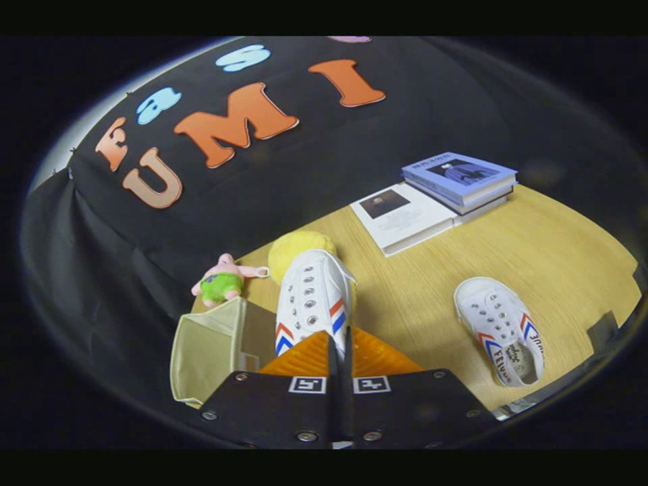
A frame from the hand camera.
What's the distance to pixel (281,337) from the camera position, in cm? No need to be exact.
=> 14 cm
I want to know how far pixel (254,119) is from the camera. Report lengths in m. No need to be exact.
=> 0.57 m
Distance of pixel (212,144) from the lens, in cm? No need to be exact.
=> 60 cm
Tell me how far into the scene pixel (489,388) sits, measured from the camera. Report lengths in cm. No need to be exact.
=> 14 cm
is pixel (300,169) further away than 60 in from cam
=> No
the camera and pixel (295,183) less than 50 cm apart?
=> No
